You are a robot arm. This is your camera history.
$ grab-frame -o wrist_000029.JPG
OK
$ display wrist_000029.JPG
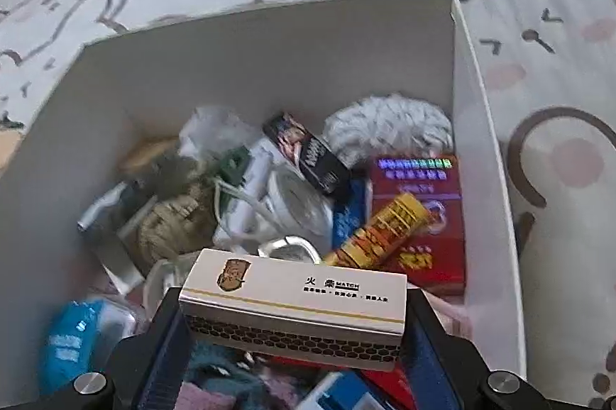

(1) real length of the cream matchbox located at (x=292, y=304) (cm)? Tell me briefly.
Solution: It comes to about 5 centimeters.
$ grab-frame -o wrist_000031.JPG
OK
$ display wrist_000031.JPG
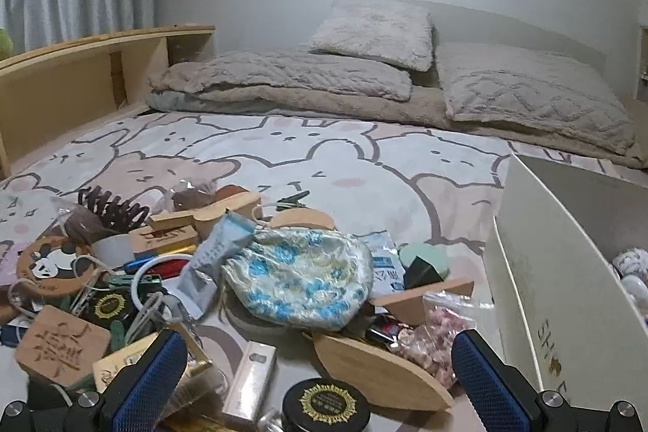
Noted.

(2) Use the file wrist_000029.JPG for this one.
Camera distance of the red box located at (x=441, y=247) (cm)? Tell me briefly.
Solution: Its depth is about 23 centimeters.
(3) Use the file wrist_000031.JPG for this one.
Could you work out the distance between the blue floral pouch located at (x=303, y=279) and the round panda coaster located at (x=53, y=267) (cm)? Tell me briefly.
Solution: Close to 25 centimeters.
